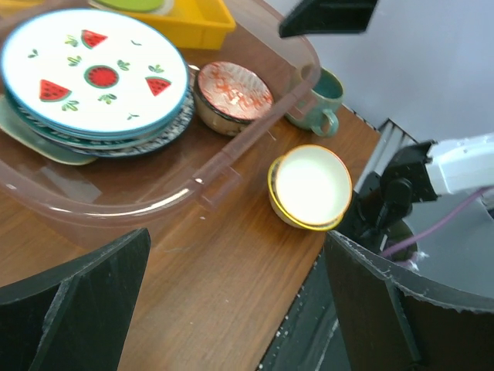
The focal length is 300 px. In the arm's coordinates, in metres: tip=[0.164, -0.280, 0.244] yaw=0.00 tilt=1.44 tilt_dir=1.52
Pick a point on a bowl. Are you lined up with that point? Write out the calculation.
Bowl: at (312, 182)
Spot straight below the gripper: (172, 321)
Error right in the picture ≈ 0.162 m
Error up in the picture ≈ 0.180 m
Picture right, in the arm's axes = (cos(yaw), sin(yaw)) = (cos(0.00), sin(0.00)) = (1.000, 0.000)
Picture up, in the arm's axes = (-sin(yaw), cos(yaw)) = (0.000, 1.000)
Move = error right · picture right + error up · picture up = 0.162 · (1.000, 0.000) + 0.180 · (0.000, 1.000) = (0.162, 0.180) m
New position = tip + move = (0.164, -0.280) + (0.162, 0.180) = (0.326, -0.100) m
Length of the move = √(0.162² + 0.180²) = 0.242 m
Lined up (within 0.02 m)? 0.242 ≥ 0.02, so no
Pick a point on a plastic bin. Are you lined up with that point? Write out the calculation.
Plastic bin: at (182, 168)
Spot straight below the gripper: (172, 321)
Error right in the picture ≈ -0.013 m, ignoring height (the point only appears right of the landing spot because of the viewpoint)
Error up in the picture ≈ 0.203 m
Picture right, in the arm's axes = (cos(yaw), sin(yaw)) = (cos(0.00), sin(0.00)) = (1.000, 0.000)
Picture up, in the arm's axes = (-sin(yaw), cos(yaw)) = (0.000, 1.000)
Move = error right · picture right + error up · picture up = -0.013 · (1.000, 0.000) + 0.203 · (0.000, 1.000) = (-0.013, 0.203) m
New position = tip + move = (0.164, -0.280) + (-0.013, 0.203) = (0.151, -0.077) m
Length of the move = √((-0.013)² + 0.203²) = 0.203 m
Lined up (within 0.02 m)? 0.203 ≥ 0.02, so no
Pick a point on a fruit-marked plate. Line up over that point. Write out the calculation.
Fruit-marked plate: at (88, 69)
Spot straight below the gripper: (172, 321)
Error right in the picture ≈ -0.151 m
Error up in the picture ≈ 0.269 m
Picture right, in the arm's axes = (cos(yaw), sin(yaw)) = (cos(0.00), sin(0.00)) = (1.000, 0.000)
Picture up, in the arm's axes = (-sin(yaw), cos(yaw)) = (0.000, 1.000)
Move = error right · picture right + error up · picture up = -0.151 · (1.000, 0.000) + 0.269 · (0.000, 1.000) = (-0.151, 0.269) m
New position = tip + move = (0.164, -0.280) + (-0.151, 0.269) = (0.013, -0.011) m
Length of the move = √((-0.151)² + 0.269²) = 0.308 m
Already lined up (within 0.02 m)? 0.308 ≥ 0.02, so no
